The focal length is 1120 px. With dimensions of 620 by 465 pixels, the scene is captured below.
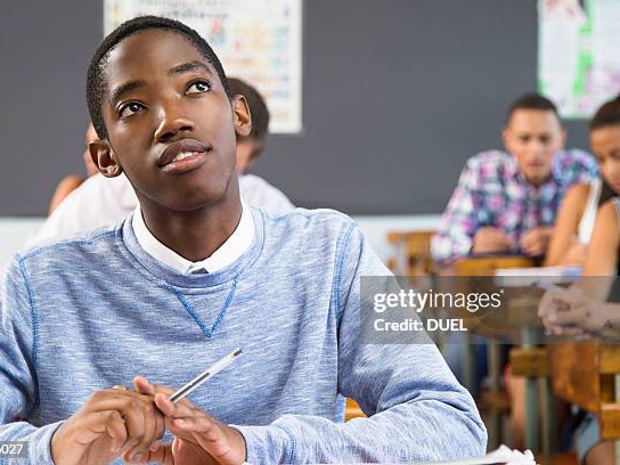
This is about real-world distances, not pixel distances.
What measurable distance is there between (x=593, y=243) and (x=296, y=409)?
2011 mm

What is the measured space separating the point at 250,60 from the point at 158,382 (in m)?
4.20

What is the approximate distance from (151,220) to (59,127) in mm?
3927

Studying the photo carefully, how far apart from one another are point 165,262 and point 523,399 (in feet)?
7.23

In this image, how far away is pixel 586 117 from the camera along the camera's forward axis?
5433mm

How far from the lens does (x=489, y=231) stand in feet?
15.0

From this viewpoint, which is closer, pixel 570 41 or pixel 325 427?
pixel 325 427

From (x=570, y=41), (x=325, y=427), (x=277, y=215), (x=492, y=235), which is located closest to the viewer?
(x=325, y=427)

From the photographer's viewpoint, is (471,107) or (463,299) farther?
(471,107)

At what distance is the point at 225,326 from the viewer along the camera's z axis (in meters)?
1.14

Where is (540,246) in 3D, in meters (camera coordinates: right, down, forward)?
(0.90, 0.06, 4.38)

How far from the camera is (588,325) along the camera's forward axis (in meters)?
1.32

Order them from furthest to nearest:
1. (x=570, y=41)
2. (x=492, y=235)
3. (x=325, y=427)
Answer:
(x=570, y=41)
(x=492, y=235)
(x=325, y=427)

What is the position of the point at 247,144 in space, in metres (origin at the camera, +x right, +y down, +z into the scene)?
(-0.15, -0.21, 2.65)

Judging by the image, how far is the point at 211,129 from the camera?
109 cm

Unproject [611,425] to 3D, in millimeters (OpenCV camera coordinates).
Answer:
(597, 383, 2224)

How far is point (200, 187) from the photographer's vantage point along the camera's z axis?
110cm

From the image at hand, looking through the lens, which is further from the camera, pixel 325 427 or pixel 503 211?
pixel 503 211

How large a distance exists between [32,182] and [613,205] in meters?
2.82

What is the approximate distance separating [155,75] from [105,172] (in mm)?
151

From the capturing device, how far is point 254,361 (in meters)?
1.15

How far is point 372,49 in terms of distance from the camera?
17.0ft

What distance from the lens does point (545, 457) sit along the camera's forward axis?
1.31 meters
